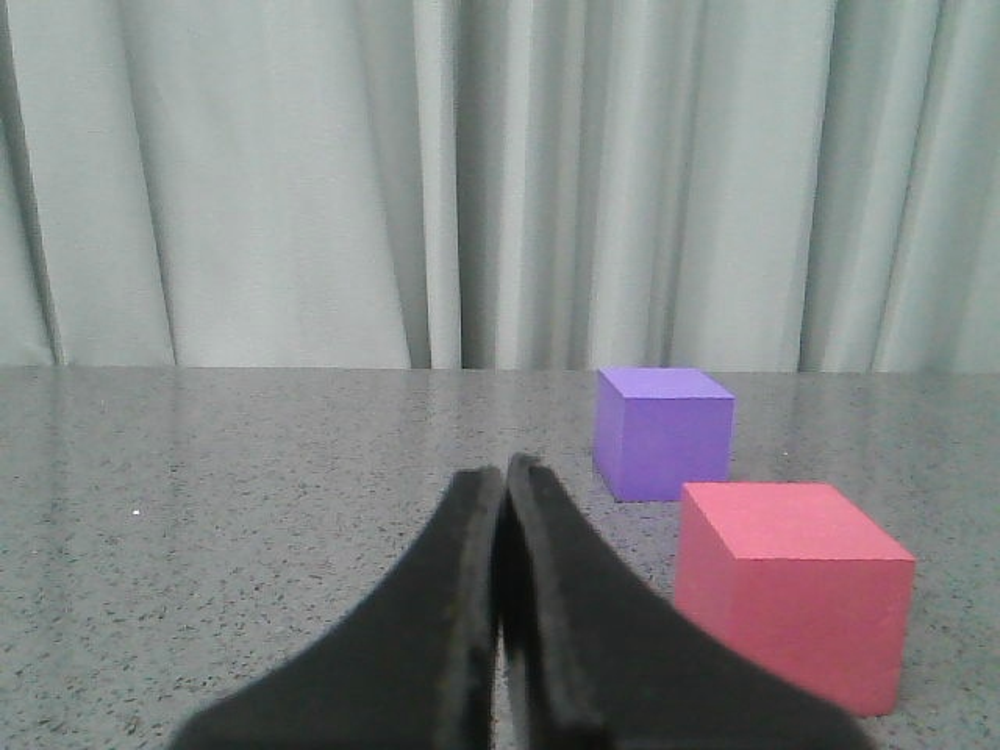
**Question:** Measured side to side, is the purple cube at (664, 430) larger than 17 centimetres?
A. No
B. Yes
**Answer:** A

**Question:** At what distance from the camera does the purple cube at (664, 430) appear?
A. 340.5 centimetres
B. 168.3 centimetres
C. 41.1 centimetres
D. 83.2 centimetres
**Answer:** C

